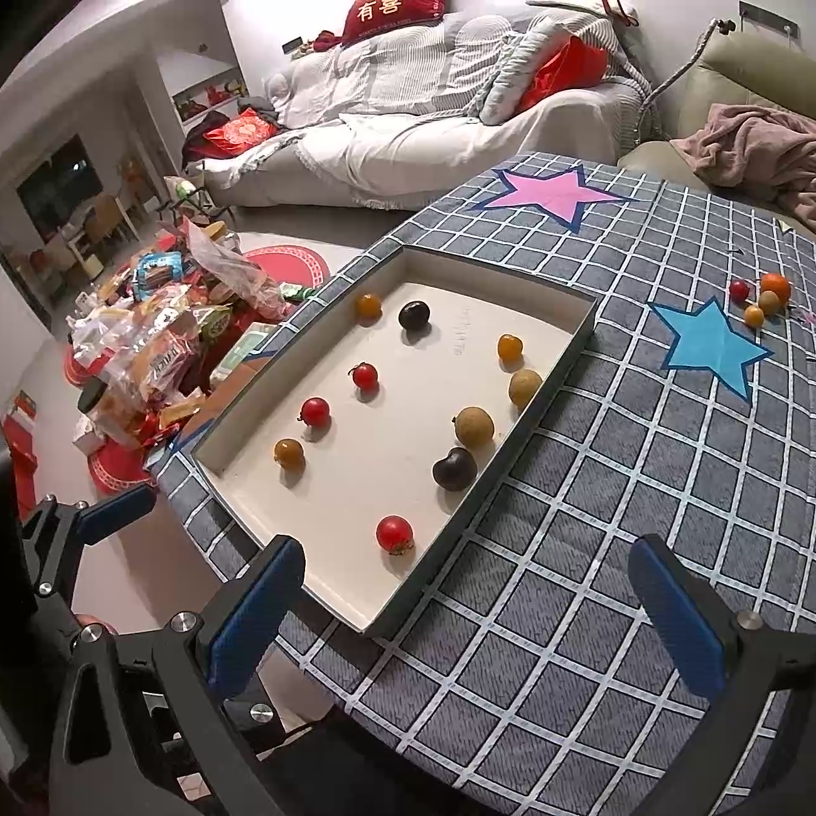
**Question:** Is the tan round fruit at (472,426) found to the left or right of the blue star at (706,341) in this wrist-cam image?
**Answer:** left

**Question:** If the robot picked up the blue star, which horizontal direction would it need to carry it to reach the tray at (368,471)?
**Answer:** left

**Question:** On screen, must the tray at (368,471) move down or up to reach the blue star?
**Answer:** up

